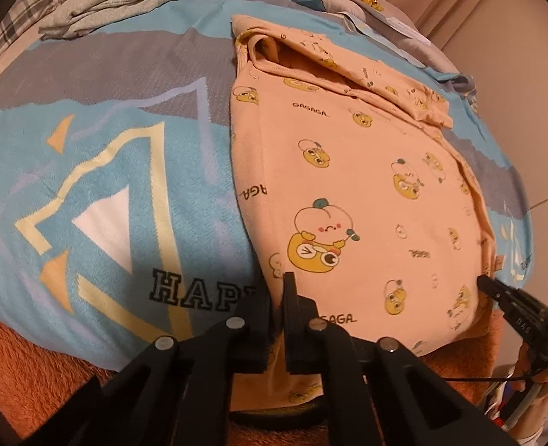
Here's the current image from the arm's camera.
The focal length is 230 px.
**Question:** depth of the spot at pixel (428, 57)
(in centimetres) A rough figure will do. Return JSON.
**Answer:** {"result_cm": 45}

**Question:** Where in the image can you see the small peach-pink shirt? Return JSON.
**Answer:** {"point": [357, 185]}

